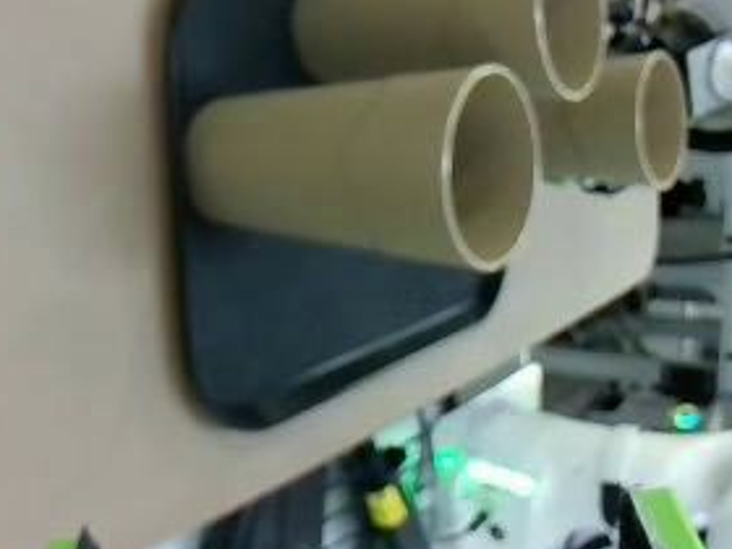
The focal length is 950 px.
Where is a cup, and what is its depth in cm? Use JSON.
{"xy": [414, 166], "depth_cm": 37.1}
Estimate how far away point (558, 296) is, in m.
0.836
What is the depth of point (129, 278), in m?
0.450
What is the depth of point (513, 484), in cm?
93.7
